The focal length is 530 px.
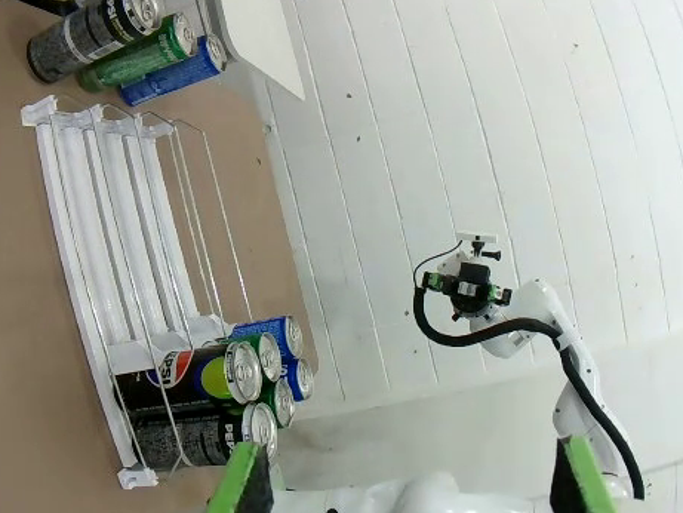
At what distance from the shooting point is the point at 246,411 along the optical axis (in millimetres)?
457

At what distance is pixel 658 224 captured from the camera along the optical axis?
179.9 centimetres

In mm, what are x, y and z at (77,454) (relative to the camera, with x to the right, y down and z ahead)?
(-240, 175, 420)

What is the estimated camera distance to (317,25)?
1977mm

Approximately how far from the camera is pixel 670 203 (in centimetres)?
178.1

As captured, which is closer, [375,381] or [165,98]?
[165,98]

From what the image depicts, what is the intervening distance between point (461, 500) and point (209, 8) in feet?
3.857

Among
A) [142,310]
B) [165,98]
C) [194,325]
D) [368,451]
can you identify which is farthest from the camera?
[368,451]

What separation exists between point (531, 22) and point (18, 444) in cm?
203.2

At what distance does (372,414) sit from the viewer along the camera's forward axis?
204.9 centimetres

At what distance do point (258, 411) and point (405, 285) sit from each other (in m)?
1.590

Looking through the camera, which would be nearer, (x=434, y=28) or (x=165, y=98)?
(x=165, y=98)

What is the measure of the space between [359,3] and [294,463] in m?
1.881

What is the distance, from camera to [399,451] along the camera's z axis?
2.002 meters

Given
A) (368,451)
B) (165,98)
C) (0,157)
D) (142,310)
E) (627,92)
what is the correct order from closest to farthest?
(0,157) → (142,310) → (165,98) → (627,92) → (368,451)

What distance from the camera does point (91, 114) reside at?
1.678ft

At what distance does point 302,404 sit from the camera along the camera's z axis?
214.7 centimetres

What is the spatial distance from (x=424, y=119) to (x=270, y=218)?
42.93 inches

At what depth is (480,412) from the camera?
1931 millimetres

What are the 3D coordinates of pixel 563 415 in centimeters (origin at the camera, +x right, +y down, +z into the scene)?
(42.4, 29.6, 92.4)

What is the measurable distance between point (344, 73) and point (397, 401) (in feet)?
4.250

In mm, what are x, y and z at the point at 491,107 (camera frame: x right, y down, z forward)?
(551, -559, 1886)

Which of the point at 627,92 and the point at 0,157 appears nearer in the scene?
the point at 0,157
